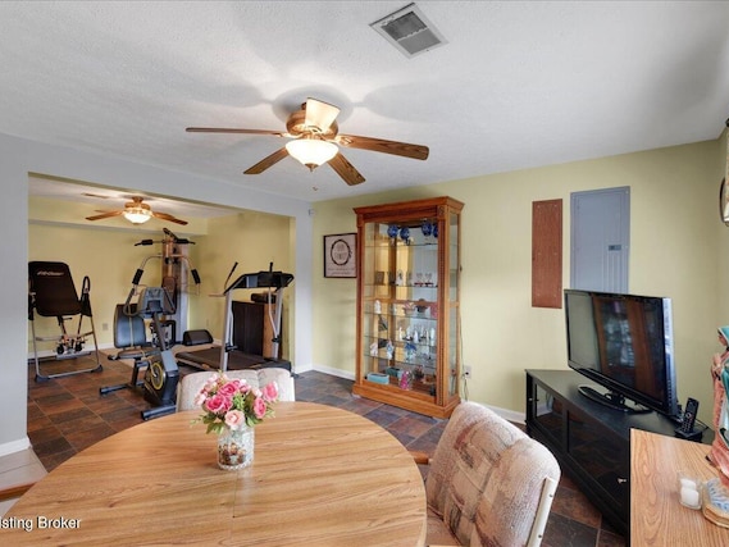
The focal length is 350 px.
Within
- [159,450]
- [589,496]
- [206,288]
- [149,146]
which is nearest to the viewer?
[159,450]

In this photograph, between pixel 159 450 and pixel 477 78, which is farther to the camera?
pixel 477 78

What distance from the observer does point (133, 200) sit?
14.1 feet

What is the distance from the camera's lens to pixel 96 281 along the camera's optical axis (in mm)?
5850

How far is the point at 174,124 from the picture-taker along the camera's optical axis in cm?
229

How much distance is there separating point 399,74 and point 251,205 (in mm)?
2754

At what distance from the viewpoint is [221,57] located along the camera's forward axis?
1.57m

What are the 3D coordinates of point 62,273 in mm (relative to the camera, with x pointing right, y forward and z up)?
(-4317, 4743, -1)

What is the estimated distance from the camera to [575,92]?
193 cm

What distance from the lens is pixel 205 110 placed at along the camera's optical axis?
2085 millimetres

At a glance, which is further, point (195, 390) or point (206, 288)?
point (206, 288)

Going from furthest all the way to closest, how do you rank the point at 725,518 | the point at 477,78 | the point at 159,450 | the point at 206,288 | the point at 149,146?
the point at 206,288
the point at 149,146
the point at 477,78
the point at 159,450
the point at 725,518

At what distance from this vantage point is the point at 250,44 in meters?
1.49

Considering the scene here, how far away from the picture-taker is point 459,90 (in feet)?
6.20

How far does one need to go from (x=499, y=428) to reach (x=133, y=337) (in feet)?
17.9

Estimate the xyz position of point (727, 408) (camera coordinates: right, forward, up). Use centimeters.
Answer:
(100, 102, -37)

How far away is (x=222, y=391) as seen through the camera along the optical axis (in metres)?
1.23

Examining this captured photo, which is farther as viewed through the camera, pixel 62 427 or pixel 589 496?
pixel 62 427

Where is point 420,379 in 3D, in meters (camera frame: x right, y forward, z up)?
(0.59, 3.73, -1.13)

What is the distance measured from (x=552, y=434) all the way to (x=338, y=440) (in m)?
1.98

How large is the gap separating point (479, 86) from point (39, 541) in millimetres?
2406

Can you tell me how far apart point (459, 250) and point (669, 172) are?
1668 mm

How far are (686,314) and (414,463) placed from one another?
2568 millimetres
